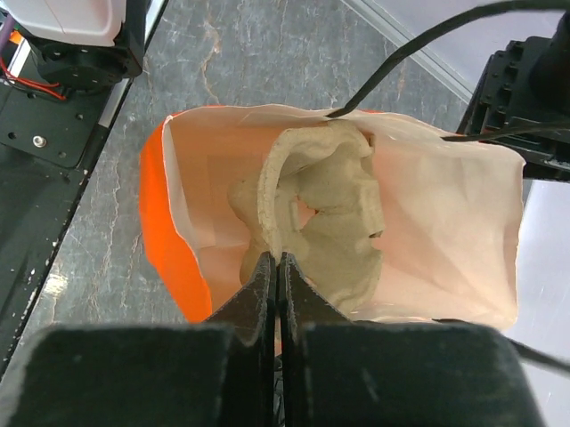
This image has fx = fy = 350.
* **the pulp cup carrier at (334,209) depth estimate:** 198 mm
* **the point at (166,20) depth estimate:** 367 mm
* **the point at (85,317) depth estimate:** 351 mm
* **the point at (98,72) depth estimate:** 238 mm
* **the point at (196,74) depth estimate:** 385 mm
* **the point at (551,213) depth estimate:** 659 mm
